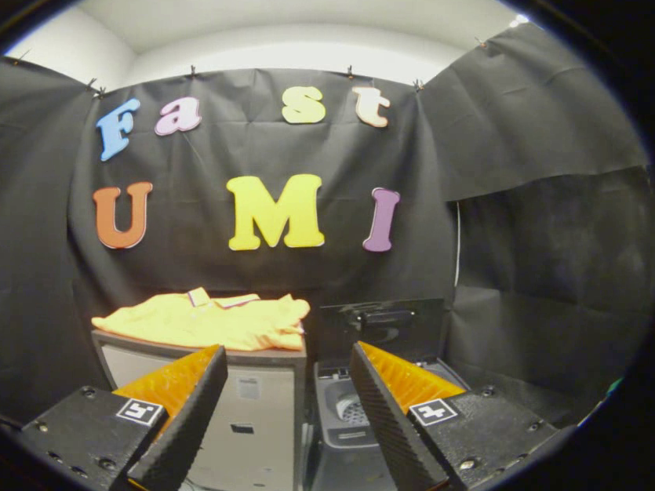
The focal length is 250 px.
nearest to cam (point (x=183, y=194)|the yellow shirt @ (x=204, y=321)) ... yellow shirt @ (x=204, y=321)
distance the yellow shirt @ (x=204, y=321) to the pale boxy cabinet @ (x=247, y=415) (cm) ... 22
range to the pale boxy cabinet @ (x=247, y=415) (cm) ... 33
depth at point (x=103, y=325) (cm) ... 29
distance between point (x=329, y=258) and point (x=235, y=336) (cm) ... 67
